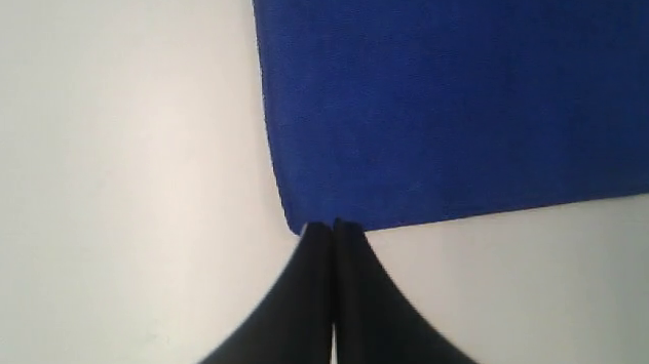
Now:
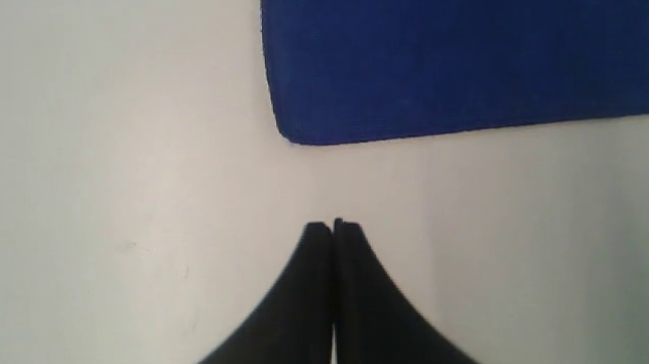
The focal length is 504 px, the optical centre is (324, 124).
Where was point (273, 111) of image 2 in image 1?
[281, 204]
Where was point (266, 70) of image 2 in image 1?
[272, 157]
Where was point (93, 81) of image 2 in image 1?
[98, 176]
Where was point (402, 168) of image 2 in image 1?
[413, 255]
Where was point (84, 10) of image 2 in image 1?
[81, 101]
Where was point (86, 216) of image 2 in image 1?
[105, 315]
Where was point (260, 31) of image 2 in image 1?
[263, 116]
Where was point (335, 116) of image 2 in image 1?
[344, 206]
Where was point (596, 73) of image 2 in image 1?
[609, 151]
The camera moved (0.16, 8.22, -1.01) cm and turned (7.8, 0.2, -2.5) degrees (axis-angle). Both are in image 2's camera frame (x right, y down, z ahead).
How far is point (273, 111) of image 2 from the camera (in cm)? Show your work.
Same point in image 1: (281, 204)
Lens distortion: small
With the camera's turn undone = (281, 204) rotated by (-7.8, -0.2, 2.5) degrees = (273, 274)
Disparity in y = 274 − 111 = 163 px
Pixels from centre = 274 − 124 = 150 px
Depth = (focal length × move down − pixels from centre × move ahead) / disparity = (504 × 8.22 − 150 × (-1.01)) / 163 = (4142.88 − (-151.5)) / 163 = 4294.38 / 163 = 26.3 cm
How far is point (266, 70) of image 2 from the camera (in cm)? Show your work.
Same point in image 1: (272, 157)
Lens distortion: small
With the camera's turn undone = (272, 157) rotated by (-7.8, -0.2, 2.5) degrees = (266, 225)
Disparity in y = 225 − 70 = 155 px
Pixels from centre = 225 − 124 = 101 px
Depth = (focal length × move down − pixels from centre × move ahead) / disparity = (504 × 8.22 − 101 × (-1.01)) / 155 = (4142.88 − (-102.01)) / 155 = 4244.89 / 155 = 27.4 cm
